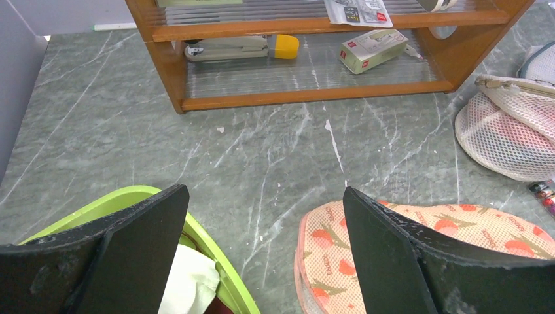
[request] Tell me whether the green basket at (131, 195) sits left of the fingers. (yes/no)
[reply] yes
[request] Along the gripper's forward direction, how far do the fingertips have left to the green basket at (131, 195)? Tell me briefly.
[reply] Roughly 92 mm ahead of the tips.
